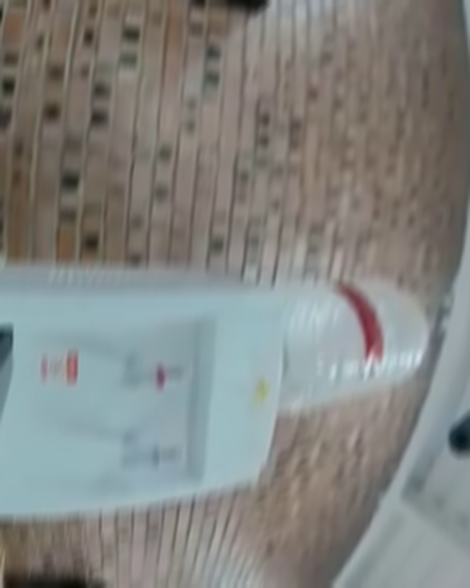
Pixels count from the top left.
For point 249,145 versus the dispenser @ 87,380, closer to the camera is the dispenser @ 87,380.
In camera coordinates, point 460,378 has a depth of 208.5 cm.
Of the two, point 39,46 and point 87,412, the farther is point 39,46.
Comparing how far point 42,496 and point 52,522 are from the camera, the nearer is point 42,496.
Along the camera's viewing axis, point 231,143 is 86.5 cm out.
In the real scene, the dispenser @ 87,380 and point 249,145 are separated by 78.7 cm, point to point.
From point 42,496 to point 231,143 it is 89.7 cm.
